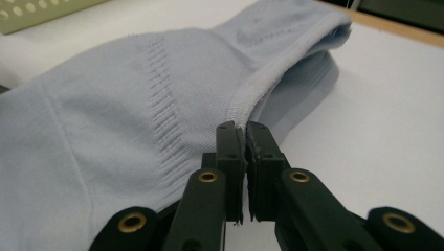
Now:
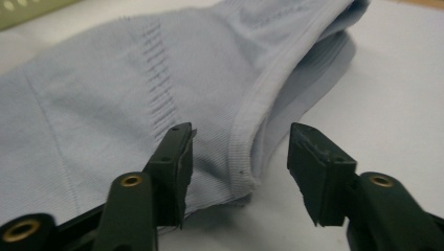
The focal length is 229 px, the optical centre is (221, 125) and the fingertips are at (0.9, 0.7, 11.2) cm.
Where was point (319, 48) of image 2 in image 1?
[307, 70]
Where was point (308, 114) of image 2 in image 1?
[294, 131]
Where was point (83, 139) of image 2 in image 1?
[91, 137]
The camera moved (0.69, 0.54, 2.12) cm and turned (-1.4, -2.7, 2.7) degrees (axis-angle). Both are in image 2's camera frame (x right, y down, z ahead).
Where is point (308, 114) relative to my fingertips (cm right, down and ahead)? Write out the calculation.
In image 1: (294, 131)
Lens distortion: small
Without the rotation = (294, 131) rotated by (1.4, 2.7, -2.7) degrees = (306, 122)
Shift in y = 122 - 114 = 8 px, too small to triangulate
Depth by eye: about 18.6 cm
Right of the camera = (x - centre x) * depth / focal length = (308 - 221) * 18.6 / 229 = 7.1 cm
Down from the camera = (y - centre y) * depth / focal length = (114 - 125) * 18.6 / 229 = -0.9 cm
From the fingertips = (right, down, depth) - fingertips = (7.1, -0.9, 18.6) - (0.9, 0.7, 11.2) = (6.2, -1.6, 7.4) cm
Between the fingers? no
